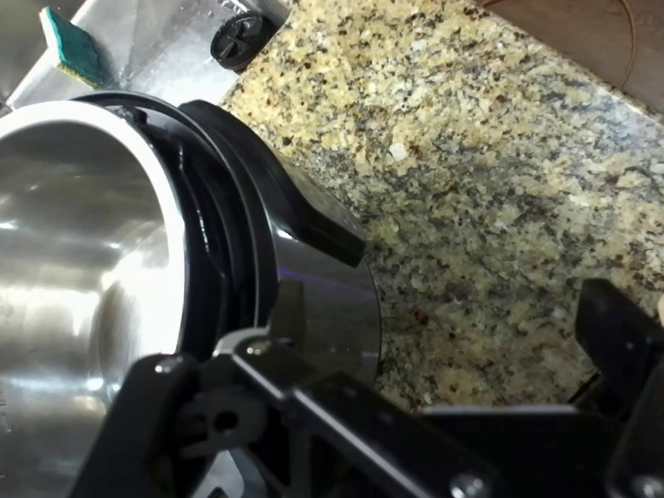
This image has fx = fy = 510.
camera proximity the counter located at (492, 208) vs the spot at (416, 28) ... The counter located at (492, 208)
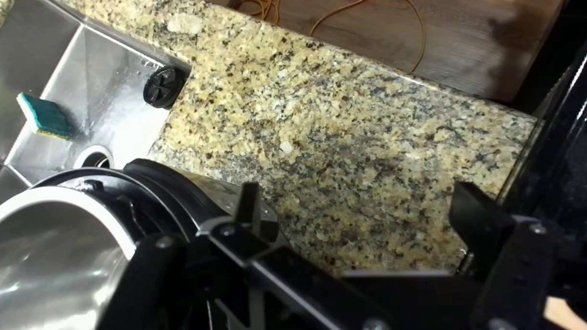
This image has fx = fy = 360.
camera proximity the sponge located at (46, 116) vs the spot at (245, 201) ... The spot at (245, 201)
